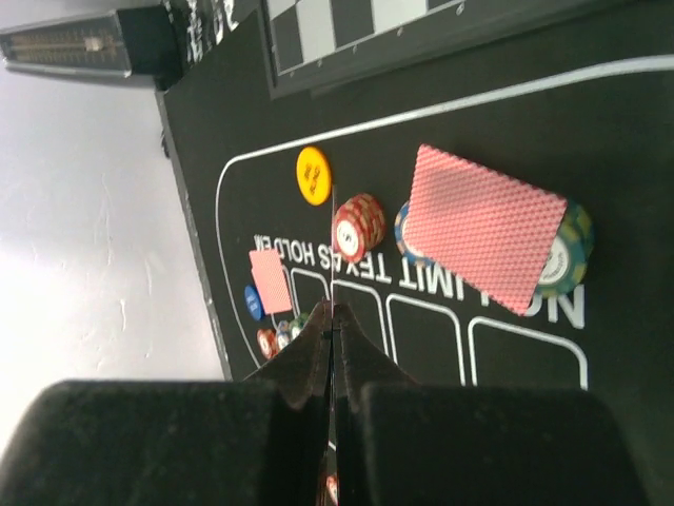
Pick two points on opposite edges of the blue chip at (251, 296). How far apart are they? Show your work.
Physical span ≈ 4.9 cm
Endpoints: (248, 285), (259, 319)
Apparent span = √((259 - 248)² + (319 - 285)²) = 36 px
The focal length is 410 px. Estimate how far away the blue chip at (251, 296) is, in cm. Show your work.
Depth = focal length × physical span / apparent span = 410 × 4.9 / 36 = 55.8 cm
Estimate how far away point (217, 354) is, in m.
0.870
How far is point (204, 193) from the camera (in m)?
0.634
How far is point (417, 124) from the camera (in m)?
0.251
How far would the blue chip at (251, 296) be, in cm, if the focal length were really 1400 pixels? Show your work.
Depth = focal length × physical span / apparent span = 1400 × 4.9 / 36 = 190.6 cm
